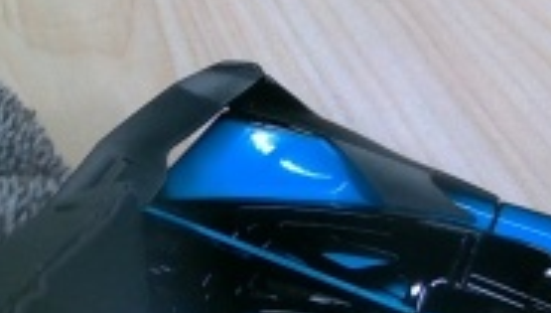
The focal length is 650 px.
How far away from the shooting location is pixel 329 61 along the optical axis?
15.7cm

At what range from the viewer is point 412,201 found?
9.7cm

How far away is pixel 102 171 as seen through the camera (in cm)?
9.7

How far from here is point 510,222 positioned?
0.10m

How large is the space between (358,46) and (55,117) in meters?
0.07

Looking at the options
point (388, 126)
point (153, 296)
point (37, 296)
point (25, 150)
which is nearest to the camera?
point (37, 296)

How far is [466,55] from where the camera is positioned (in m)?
0.15

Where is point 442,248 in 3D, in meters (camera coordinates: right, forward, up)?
(0.023, 0.087, -0.013)

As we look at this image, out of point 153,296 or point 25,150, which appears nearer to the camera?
point 153,296

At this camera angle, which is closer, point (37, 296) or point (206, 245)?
point (37, 296)

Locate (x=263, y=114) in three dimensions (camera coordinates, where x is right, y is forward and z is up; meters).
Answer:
(-0.002, 0.109, 0.007)

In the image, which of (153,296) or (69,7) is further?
(69,7)

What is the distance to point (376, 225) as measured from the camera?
9.4 centimetres

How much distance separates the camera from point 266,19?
16.9 centimetres

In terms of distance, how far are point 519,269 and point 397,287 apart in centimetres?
1.7

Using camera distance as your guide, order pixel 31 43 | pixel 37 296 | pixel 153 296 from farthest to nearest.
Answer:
pixel 31 43
pixel 153 296
pixel 37 296

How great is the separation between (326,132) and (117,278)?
4.3 centimetres

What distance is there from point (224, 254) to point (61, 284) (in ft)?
0.09

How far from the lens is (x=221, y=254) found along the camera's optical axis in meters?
0.09

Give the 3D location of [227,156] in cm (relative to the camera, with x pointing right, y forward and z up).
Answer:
(-0.7, 10.7, 0.0)

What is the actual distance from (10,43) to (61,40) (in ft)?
0.04

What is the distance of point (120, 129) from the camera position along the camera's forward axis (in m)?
0.10
